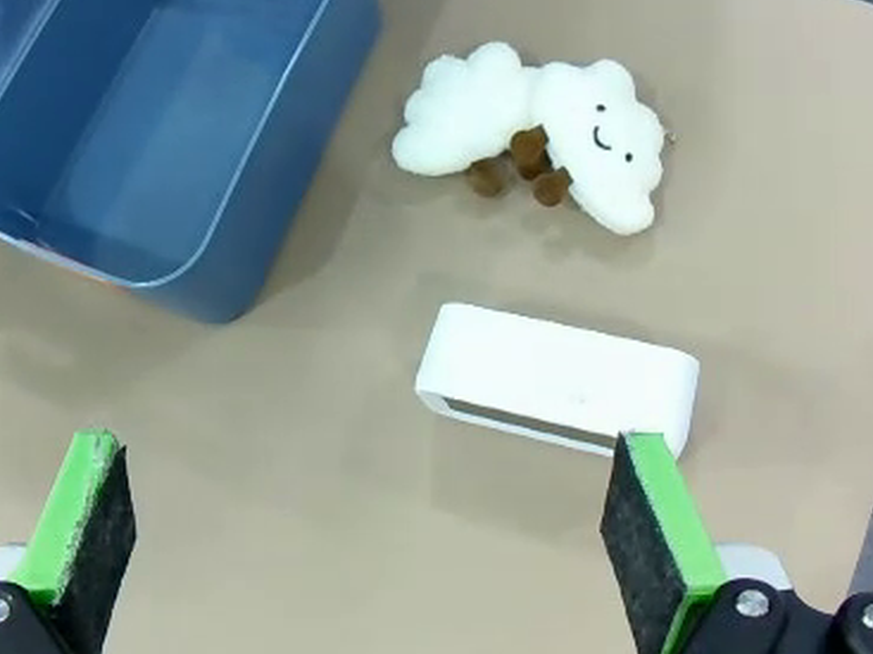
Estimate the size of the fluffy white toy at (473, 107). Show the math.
Real size ≈ 7.9 cm
Endpoints: (405, 127), (531, 92)
Size in pixels = √((531 - 405)² + (127 - 92)²) = 131 px
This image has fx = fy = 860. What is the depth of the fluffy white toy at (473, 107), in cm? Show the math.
Depth = focal length · real size / size in pixels = 860 · 7.9 / 131 = 51.9 cm
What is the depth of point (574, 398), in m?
0.39
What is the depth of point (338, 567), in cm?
45.7
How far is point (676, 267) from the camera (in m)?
0.47
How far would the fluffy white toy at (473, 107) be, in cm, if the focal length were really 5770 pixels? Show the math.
Depth = focal length · real size / size in pixels = 5770 · 7.9 / 131 = 348.0 cm
